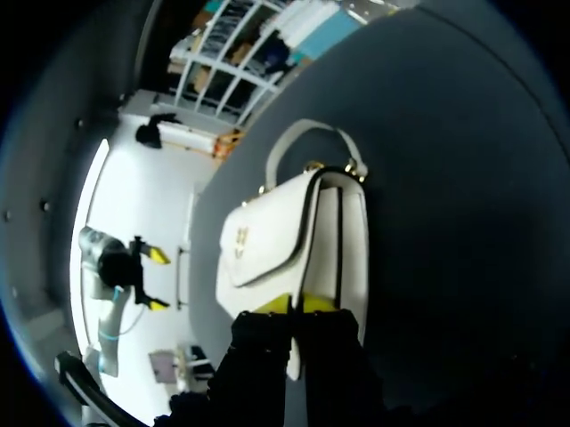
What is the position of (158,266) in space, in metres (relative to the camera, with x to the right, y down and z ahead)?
(-1.853, 0.625, 2.056)

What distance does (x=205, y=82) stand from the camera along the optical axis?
208.8 centimetres

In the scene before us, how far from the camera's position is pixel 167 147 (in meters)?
2.378

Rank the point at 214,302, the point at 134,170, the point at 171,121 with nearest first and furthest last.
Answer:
1. the point at 214,302
2. the point at 134,170
3. the point at 171,121

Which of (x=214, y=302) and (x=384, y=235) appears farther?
(x=214, y=302)

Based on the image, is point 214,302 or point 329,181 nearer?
point 329,181

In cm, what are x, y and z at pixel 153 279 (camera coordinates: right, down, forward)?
(-190.7, 80.5, 197.5)

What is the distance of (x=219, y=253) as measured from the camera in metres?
0.444

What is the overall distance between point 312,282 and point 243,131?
3577 millimetres

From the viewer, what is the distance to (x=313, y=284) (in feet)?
0.380

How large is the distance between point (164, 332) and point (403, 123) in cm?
310.9

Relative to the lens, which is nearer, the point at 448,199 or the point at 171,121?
the point at 448,199

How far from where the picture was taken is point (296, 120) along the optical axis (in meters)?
0.268

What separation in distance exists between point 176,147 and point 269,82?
178.5cm

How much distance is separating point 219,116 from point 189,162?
4.007 feet

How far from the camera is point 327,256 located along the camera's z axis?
0.119 m

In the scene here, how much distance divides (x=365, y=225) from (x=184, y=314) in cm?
291.8

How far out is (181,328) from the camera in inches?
81.16

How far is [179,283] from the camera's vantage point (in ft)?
6.975

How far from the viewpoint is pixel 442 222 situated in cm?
9.6

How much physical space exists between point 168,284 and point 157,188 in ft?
4.546

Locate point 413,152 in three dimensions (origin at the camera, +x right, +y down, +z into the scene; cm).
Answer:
(9.4, -5.3, 11.9)

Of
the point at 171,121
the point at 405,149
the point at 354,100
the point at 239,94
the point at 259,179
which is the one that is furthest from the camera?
the point at 239,94
